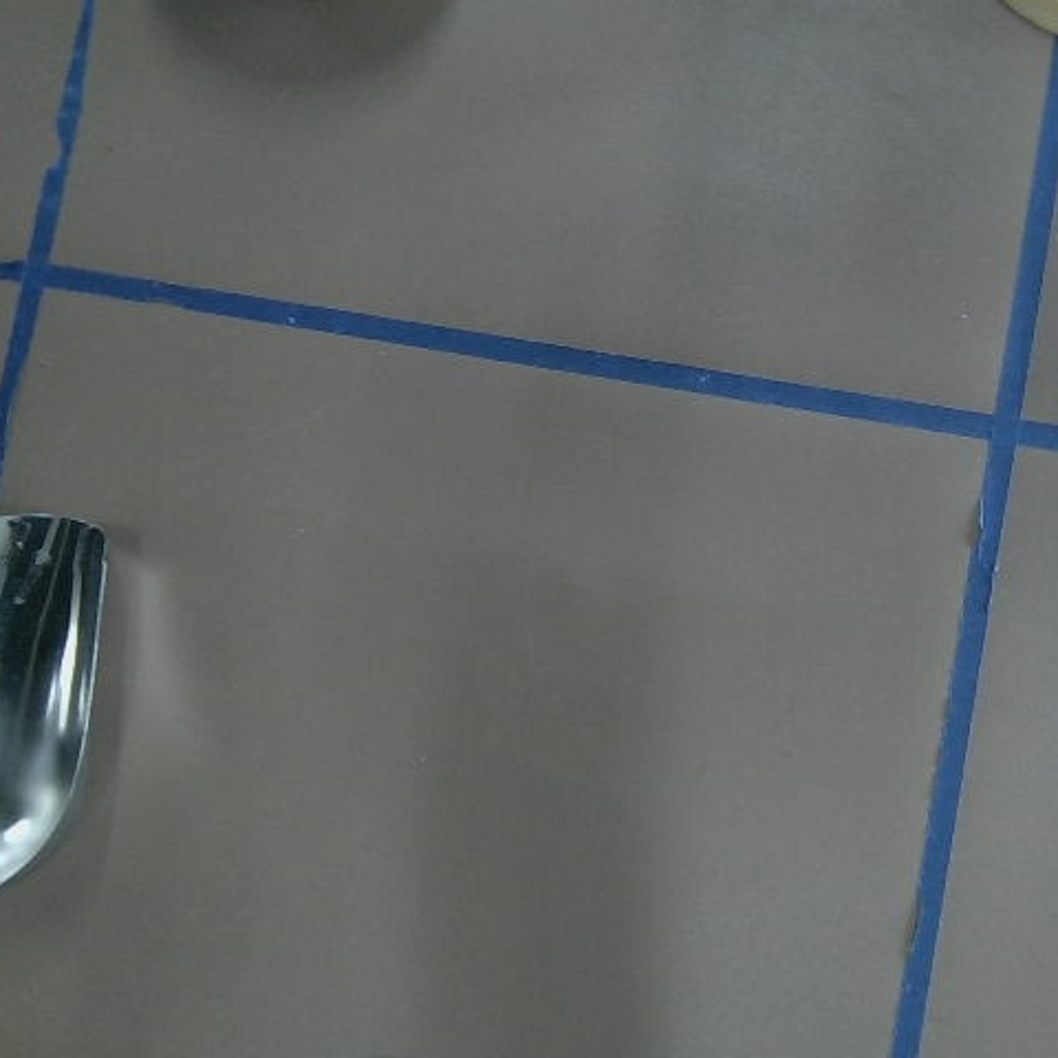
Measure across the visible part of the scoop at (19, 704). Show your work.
Actual size ≈ 13.7 cm
Edge pixels: (19, 516), (19, 871)
Size in the image = 871 - 516 = 355 px
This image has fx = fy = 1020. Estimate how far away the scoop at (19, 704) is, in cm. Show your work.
Distance from the camera = focal length × actual size / size in the image = 1020 × 13.7 / 355 = 39.4 cm
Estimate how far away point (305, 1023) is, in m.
0.399
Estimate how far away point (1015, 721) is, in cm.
38.9
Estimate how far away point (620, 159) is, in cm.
41.2
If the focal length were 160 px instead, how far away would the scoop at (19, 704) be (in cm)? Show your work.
Distance from the camera = focal length × actual size / size in the image = 160 × 13.7 / 355 = 6.2 cm
